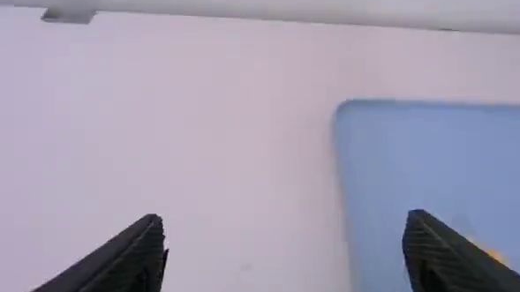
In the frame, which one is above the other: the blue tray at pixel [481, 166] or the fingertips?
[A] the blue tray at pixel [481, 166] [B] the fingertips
A
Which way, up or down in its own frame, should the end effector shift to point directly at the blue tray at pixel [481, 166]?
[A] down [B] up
A
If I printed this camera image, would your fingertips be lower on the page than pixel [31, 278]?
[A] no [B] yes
A
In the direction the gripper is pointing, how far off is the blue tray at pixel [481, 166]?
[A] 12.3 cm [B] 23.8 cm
B
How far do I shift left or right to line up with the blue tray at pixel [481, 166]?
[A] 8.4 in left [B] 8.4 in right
B
